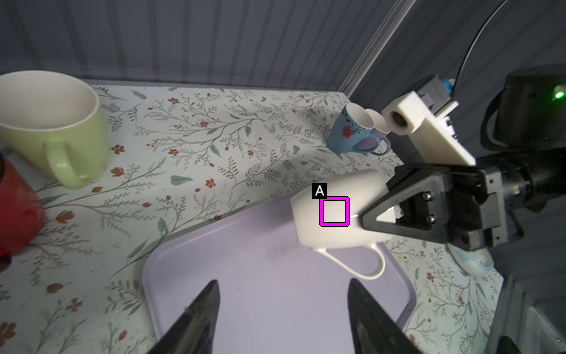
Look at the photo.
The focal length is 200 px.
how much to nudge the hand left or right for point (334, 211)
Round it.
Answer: That's 6cm to the right.
